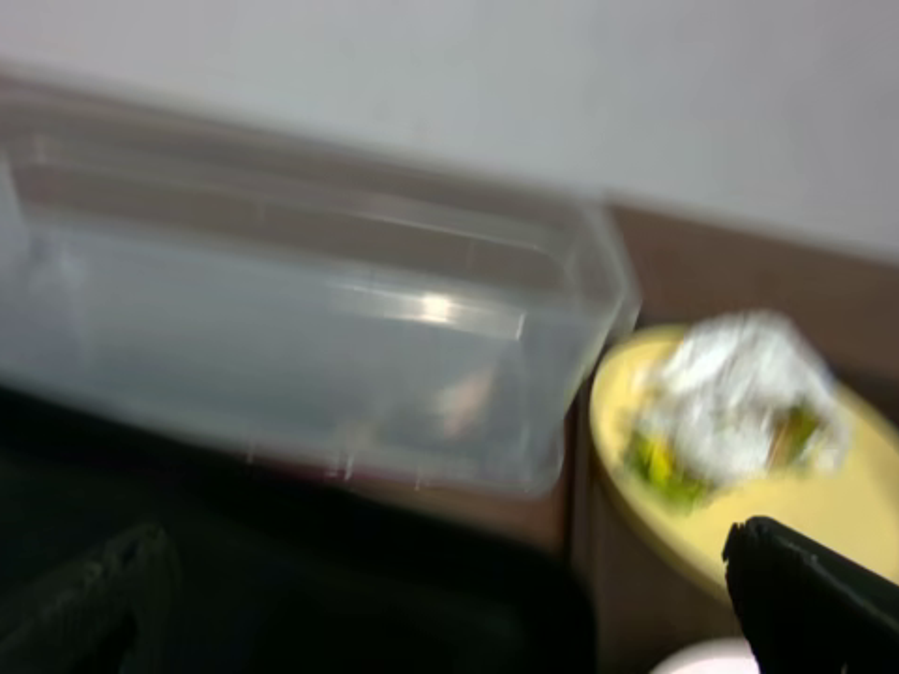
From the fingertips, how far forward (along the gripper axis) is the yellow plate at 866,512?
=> 0.18 m
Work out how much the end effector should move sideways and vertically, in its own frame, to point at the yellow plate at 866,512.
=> right: 0.22 m, then down: 0.15 m
